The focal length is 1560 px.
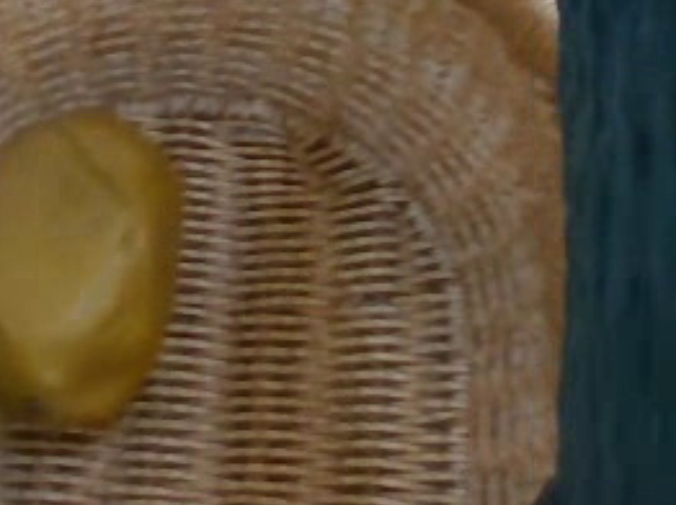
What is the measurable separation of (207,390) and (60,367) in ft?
0.195

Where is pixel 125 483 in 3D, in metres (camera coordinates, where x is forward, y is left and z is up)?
(0.440, 0.059, -0.065)

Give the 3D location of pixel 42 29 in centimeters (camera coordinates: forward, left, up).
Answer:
(49.1, 9.1, 6.9)

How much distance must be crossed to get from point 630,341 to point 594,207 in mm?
16

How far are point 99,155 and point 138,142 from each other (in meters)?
0.016

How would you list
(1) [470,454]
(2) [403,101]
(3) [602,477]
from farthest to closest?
1. (2) [403,101]
2. (1) [470,454]
3. (3) [602,477]

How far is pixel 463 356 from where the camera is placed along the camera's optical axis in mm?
449

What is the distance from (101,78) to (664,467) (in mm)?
379

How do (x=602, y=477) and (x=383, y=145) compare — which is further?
(x=383, y=145)

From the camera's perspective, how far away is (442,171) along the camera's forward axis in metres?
0.472

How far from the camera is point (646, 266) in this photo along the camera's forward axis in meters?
0.148

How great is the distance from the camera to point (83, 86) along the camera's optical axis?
498 millimetres

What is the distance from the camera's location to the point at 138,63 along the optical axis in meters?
0.497

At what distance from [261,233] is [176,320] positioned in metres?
0.038

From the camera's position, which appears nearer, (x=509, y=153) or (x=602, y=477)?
(x=602, y=477)

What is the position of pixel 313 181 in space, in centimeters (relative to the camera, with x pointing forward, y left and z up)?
(48.0, 0.8, 2.2)

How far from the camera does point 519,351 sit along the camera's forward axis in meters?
0.441

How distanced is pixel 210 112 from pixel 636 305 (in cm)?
35.6

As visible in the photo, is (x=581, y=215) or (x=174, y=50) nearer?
(x=581, y=215)

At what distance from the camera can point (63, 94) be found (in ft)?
1.634

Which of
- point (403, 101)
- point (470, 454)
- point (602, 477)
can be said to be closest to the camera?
point (602, 477)

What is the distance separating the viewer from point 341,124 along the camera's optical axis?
484 millimetres

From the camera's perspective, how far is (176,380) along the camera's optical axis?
0.453 metres
